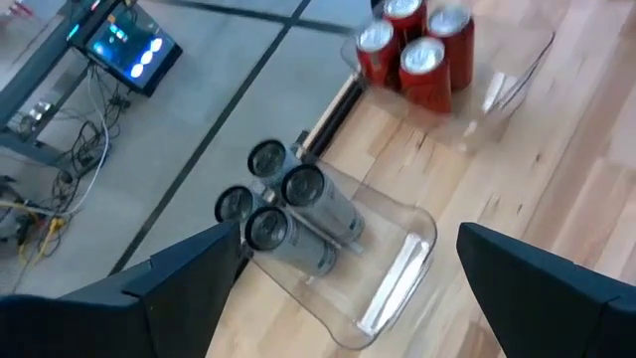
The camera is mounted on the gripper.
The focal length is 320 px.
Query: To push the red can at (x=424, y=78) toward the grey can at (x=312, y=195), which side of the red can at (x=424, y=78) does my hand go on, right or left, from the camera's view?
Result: right
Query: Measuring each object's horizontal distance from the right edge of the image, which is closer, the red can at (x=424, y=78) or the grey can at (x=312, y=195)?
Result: the red can
